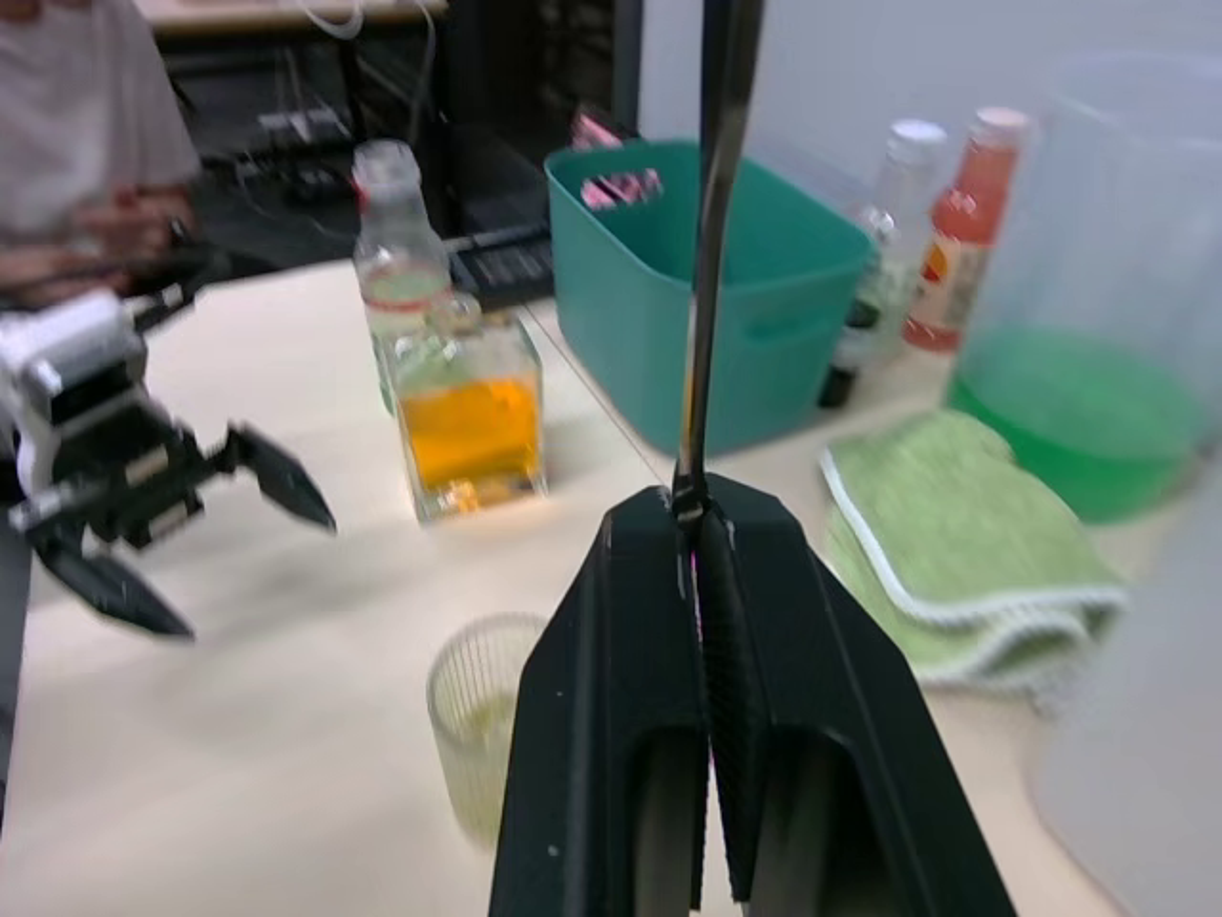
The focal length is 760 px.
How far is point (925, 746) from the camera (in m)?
0.061
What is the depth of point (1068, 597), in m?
0.384
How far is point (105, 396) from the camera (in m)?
0.311
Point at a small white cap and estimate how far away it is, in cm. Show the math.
Pixel: (913, 142)
Edge pixels: (888, 141), (944, 141)
Apparent size = 944 − 888 = 56 px
Physical size ≈ 3.9 cm
Depth = focal length × physical size / apparent size = 760 × 3.9 / 56 = 52.9 cm
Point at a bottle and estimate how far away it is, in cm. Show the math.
Pixel: (969, 209)
Edge pixels: (922, 348), (1002, 109)
Apparent size = √((1002 − 922)² + (348 − 109)²) = 252 px
Physical size ≈ 19.9 cm
Depth = focal length × physical size / apparent size = 760 × 19.9 / 252 = 60.0 cm
